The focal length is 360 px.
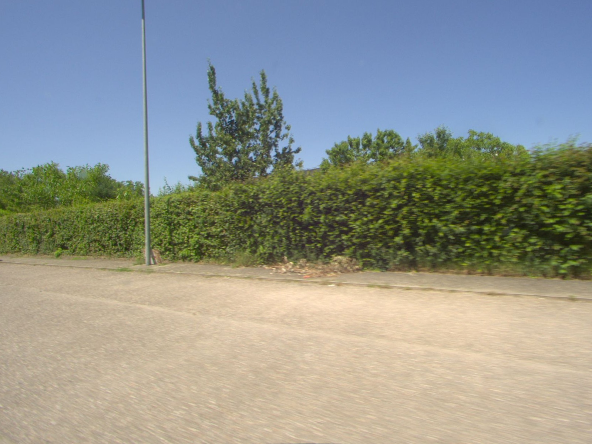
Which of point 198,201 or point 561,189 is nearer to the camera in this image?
point 561,189

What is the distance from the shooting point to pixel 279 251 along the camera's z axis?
9.68m

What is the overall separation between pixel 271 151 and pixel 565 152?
9.35m

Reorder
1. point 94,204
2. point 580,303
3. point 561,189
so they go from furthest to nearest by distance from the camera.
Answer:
point 94,204, point 561,189, point 580,303

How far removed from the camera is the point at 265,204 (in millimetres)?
10042

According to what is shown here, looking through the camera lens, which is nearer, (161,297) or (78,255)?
(161,297)

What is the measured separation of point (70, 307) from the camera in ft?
22.2

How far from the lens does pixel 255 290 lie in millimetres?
7322

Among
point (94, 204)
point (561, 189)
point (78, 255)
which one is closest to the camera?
point (561, 189)

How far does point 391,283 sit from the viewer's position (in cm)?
697

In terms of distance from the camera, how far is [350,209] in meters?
8.67

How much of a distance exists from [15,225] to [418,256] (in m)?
20.9

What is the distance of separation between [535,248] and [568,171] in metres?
1.43

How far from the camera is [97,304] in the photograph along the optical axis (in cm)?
688

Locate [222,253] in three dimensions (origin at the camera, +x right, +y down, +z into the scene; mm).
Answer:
(-2195, 905, 11003)

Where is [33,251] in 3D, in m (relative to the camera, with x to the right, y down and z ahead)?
(-13.00, 1.42, 18.42)

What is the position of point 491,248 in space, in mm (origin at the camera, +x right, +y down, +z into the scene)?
(3909, 507, 7117)

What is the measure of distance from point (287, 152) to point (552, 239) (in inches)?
390

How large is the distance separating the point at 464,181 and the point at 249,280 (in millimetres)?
5091

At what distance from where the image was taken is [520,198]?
672cm

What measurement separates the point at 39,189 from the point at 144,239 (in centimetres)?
980

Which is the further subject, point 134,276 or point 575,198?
point 134,276

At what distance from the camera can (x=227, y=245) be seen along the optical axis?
35.7 feet
